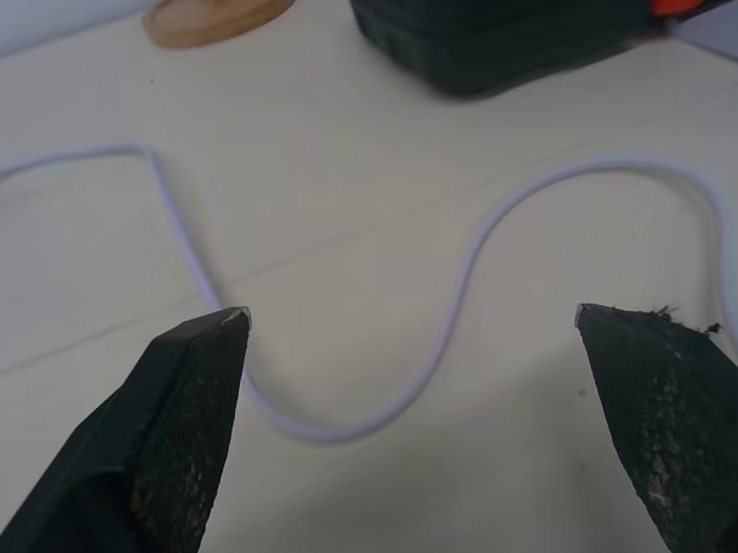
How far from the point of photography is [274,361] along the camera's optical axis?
0.516 feet

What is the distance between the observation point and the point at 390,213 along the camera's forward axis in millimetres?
195

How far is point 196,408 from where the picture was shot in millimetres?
73

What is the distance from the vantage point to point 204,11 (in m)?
0.380

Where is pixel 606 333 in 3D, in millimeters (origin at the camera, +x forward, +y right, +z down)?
(90, 45, 11)

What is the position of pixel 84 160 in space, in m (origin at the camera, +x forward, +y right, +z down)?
(0.268, -0.160, -0.065)

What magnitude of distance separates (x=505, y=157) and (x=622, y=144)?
0.156 ft

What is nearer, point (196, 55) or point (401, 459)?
point (401, 459)

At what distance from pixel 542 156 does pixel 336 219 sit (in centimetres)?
9.1

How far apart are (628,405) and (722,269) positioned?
0.095 meters

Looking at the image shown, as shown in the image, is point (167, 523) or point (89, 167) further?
point (89, 167)

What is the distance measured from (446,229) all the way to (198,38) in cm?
29.8

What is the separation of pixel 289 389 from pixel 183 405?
8.0 cm

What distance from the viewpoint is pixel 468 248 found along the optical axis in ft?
0.567

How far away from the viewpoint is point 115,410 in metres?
0.063

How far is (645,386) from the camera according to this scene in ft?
0.250

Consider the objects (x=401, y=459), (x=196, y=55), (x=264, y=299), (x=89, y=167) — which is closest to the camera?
(x=401, y=459)

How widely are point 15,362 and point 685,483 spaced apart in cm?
21.5

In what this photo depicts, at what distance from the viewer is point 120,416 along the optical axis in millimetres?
62

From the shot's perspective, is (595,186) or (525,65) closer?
(595,186)

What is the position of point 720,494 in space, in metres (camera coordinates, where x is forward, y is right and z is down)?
(0.061, 0.046, 0.028)

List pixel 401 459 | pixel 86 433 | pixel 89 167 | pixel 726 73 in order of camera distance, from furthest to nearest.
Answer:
pixel 89 167, pixel 726 73, pixel 401 459, pixel 86 433

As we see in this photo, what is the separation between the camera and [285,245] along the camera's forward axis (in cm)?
19.6
